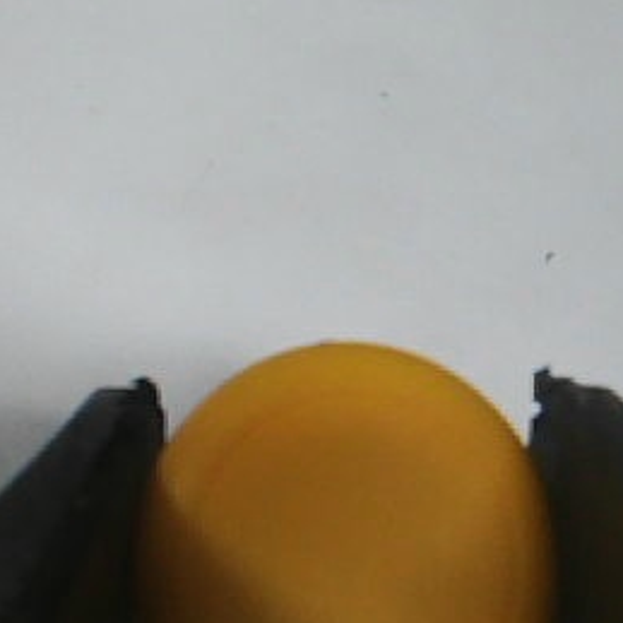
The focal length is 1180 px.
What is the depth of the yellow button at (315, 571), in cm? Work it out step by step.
Real size ≈ 3.7 cm
Edges: (140, 571), (552, 571)
Size in pixels = 552 − 140 = 412 px
Distance = focal length × real size ÷ size in pixels = 1180 × 3.7 ÷ 412 = 10.6 cm
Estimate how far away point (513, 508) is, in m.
0.109
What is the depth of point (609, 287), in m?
0.195
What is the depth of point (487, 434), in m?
0.111
